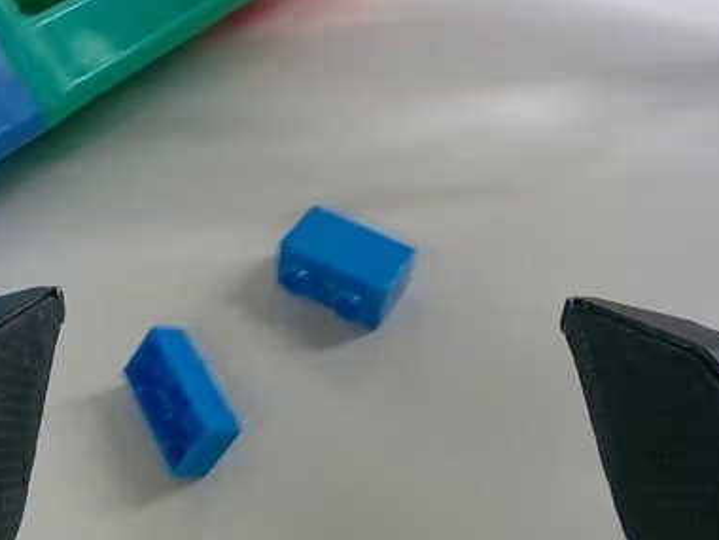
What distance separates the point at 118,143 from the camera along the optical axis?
240 millimetres

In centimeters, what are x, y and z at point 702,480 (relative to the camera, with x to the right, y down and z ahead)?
(3.3, 2.0, 7.6)

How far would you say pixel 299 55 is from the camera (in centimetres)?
29.3

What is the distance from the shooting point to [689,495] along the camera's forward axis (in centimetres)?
7.8

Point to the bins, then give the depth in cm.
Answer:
(35,25), 20.6 cm

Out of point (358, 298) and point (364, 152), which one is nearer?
point (358, 298)

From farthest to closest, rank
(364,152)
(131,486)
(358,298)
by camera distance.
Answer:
1. (364,152)
2. (358,298)
3. (131,486)

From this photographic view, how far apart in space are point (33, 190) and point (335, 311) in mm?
102

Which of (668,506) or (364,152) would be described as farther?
(364,152)

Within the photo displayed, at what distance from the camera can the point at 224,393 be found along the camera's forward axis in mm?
172

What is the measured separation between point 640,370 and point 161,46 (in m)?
0.205

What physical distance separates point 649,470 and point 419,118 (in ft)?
0.657

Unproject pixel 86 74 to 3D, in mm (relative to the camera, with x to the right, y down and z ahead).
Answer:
(-83, -60, 218)

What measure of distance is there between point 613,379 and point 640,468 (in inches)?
0.45

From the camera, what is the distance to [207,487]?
15.2 cm

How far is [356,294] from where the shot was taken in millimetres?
193

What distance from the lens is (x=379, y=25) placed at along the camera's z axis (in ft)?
1.045

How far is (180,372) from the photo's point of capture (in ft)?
0.537
